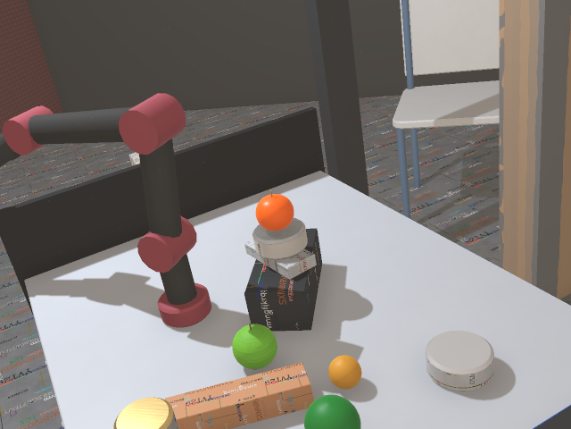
true distance the ball seen at (344, 372) to the box seen at (285, 294)	0.166 m
true distance the can seen at (280, 240) to point (488, 223)	1.700 m
true distance point (463, 179) to point (541, 332)	2.033 m
true distance point (329, 391) to point (16, 308)	1.963 m
true distance point (457, 366) to point (246, 199)	0.723 m
range to the ball seen at (344, 372)	0.804 m
distance camera to the box seen at (285, 294)	0.924 m
camera-nearest of point (16, 308) and point (541, 332)	point (541, 332)
